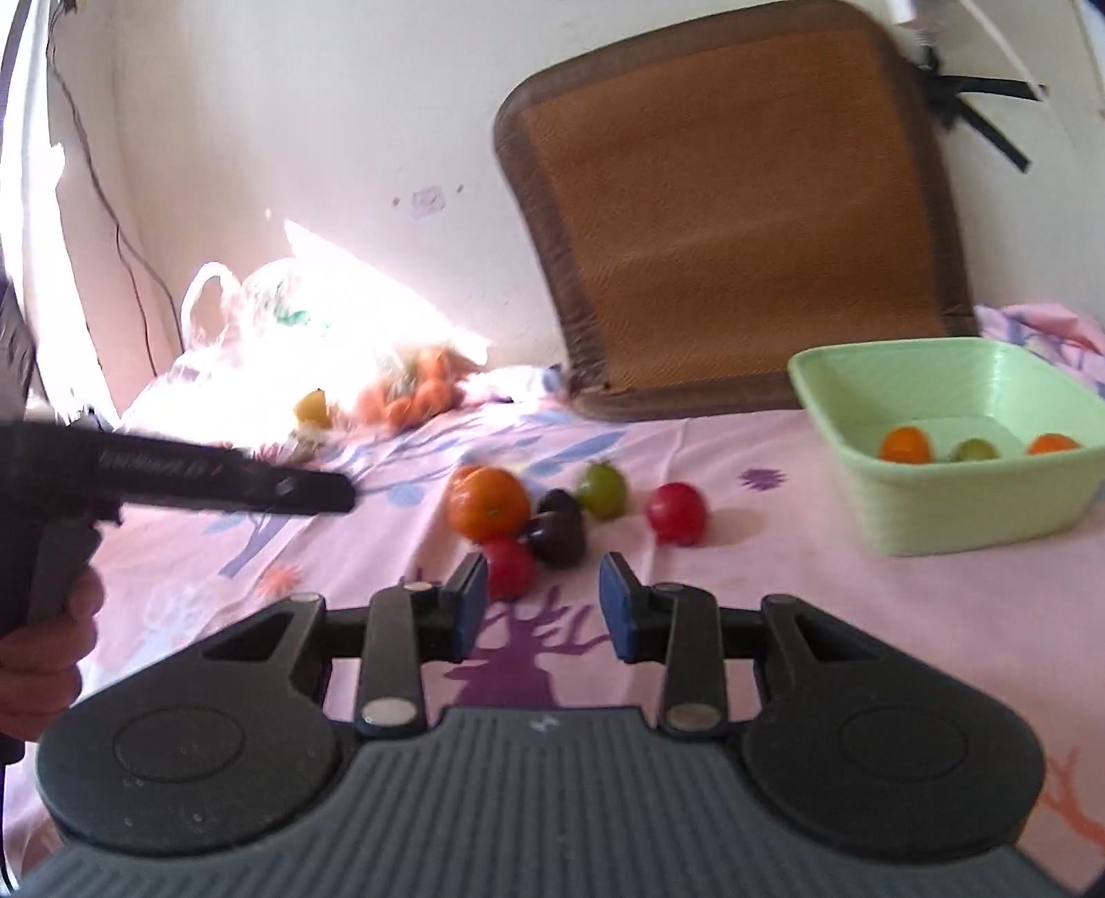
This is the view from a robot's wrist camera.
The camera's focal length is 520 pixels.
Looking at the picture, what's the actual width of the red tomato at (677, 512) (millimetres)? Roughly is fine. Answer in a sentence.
Side to side, the width of the red tomato at (677, 512) is about 29mm.
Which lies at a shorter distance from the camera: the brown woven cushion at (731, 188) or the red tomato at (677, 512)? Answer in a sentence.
Of the brown woven cushion at (731, 188) and the red tomato at (677, 512), the camera is closer to the red tomato.
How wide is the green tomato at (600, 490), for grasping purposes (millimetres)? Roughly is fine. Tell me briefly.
The green tomato at (600, 490) is roughly 27mm across.
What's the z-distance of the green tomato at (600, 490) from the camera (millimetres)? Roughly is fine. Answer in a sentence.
As far as I can tell, the green tomato at (600, 490) is 267mm from the camera.
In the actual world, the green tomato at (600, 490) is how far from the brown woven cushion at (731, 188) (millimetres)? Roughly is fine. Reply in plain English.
Straight-line distance, the green tomato at (600, 490) to the brown woven cushion at (731, 188): 287mm.
